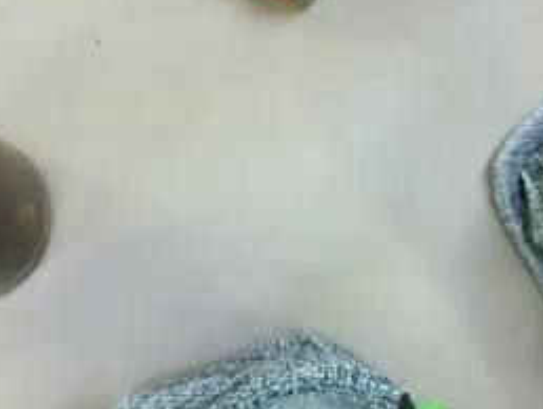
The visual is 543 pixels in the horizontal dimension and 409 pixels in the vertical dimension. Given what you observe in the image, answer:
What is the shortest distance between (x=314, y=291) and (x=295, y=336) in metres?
0.015

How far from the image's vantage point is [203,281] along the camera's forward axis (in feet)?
0.793

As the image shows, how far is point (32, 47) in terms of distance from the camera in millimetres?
252

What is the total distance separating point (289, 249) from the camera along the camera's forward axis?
24.3 cm

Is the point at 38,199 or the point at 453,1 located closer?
the point at 38,199

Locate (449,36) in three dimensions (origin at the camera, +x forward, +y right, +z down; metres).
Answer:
(0.253, 0.062, -0.057)

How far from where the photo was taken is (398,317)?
0.790 ft

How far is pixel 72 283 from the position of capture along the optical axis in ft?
0.791

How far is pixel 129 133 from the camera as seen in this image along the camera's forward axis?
9.76 inches

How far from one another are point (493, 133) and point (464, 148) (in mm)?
12

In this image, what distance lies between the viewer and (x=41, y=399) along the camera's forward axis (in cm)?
23.6

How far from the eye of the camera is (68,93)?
250 millimetres

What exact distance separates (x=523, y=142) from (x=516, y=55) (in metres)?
0.031

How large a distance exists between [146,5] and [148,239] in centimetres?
8.0

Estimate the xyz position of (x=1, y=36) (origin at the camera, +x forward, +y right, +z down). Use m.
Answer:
(0.252, -0.094, -0.060)

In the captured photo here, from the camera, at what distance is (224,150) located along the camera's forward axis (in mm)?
247

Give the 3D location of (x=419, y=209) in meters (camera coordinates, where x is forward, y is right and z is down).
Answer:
(0.245, 0.048, 0.001)

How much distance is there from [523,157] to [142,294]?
132 millimetres

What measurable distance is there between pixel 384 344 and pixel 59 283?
107 millimetres
